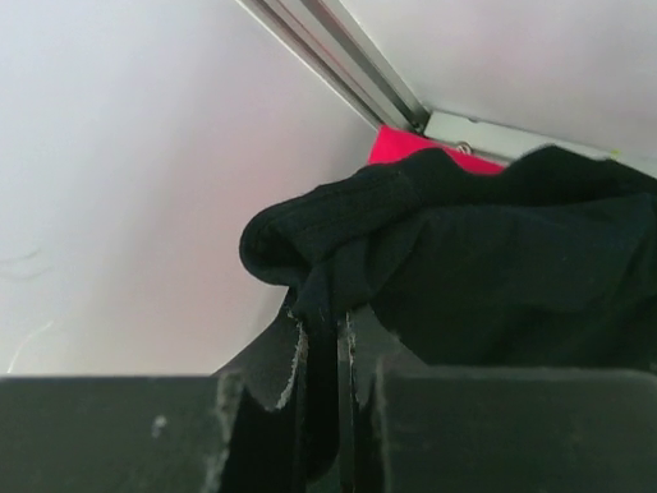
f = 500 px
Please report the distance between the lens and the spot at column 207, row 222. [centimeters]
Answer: 30.6 cm
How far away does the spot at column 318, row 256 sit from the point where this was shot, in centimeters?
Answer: 13.8 cm
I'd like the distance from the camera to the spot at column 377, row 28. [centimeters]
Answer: 30.3 cm
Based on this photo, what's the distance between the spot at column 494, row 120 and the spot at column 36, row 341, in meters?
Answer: 0.318 m
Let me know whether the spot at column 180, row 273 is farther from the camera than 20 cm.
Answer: yes
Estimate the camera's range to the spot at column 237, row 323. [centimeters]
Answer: 35.7 cm
